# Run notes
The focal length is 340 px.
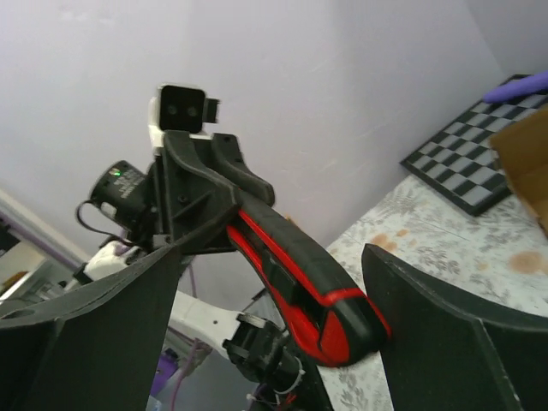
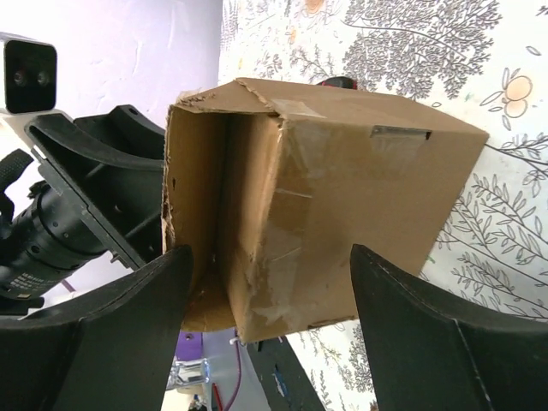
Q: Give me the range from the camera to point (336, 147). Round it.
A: 12 cm or so.
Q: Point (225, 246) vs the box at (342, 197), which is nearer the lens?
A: Looks like the box at (342, 197).
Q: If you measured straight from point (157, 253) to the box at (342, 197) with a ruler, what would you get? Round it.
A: I get 12 cm.
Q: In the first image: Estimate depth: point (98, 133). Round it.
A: 69 cm.
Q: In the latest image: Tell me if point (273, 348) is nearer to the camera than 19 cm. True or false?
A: false
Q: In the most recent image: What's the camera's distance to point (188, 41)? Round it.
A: The depth is 63 cm.
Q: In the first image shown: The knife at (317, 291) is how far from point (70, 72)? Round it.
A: Best guess: 74 cm.
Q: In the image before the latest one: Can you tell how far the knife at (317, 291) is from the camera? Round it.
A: About 13 cm.
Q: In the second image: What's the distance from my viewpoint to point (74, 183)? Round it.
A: Close to 17 cm.
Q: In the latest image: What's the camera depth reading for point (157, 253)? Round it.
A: It's about 20 cm away.
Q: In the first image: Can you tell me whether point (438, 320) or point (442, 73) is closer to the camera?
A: I'd say point (438, 320).
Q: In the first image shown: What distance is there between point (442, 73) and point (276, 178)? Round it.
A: 46 cm or so.
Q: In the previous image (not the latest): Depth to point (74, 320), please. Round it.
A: Roughly 7 cm.
